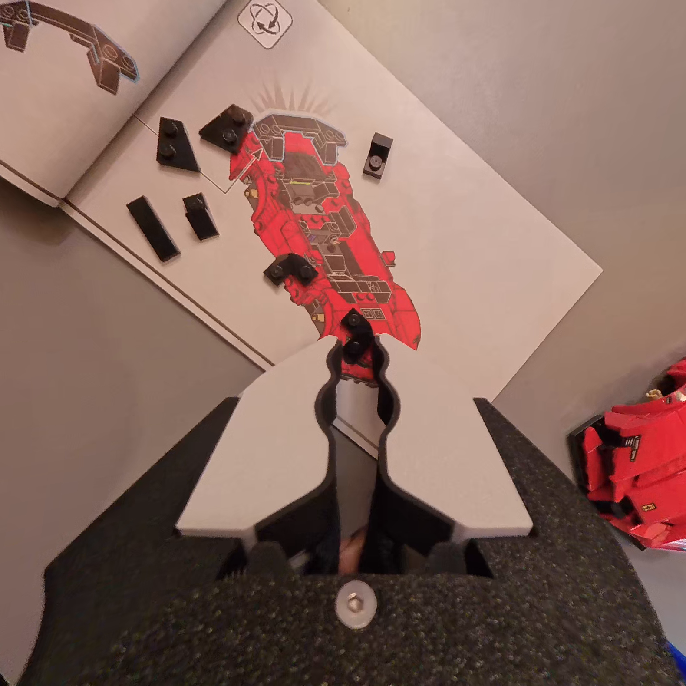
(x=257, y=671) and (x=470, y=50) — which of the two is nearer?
(x=257, y=671)

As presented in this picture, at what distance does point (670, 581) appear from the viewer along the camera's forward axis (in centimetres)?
15.0

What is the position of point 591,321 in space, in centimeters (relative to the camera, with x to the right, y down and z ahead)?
(11.0, -0.9, 15.0)

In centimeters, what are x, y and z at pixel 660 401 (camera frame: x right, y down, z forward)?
(12.4, 2.3, 12.8)

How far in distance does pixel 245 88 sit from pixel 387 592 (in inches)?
6.82

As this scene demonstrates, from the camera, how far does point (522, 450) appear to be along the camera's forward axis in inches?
3.00

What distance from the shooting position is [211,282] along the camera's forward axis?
5.82 inches

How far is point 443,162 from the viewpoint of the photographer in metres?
0.149

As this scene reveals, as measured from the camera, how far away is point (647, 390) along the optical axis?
150 mm

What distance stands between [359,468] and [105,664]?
4.46 inches

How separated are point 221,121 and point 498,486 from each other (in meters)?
0.159

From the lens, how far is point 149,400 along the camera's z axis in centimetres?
14.8

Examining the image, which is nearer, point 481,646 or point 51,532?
point 481,646

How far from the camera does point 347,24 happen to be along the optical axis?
0.487 ft

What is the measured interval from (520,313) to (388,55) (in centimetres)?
11.9

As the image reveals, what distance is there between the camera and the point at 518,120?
0.490 ft

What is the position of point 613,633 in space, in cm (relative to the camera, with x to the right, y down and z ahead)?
(3.9, 4.2, 4.6)

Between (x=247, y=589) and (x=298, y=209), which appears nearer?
(x=247, y=589)

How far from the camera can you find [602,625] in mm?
47

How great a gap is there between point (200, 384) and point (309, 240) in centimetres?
7.5

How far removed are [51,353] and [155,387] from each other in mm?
42
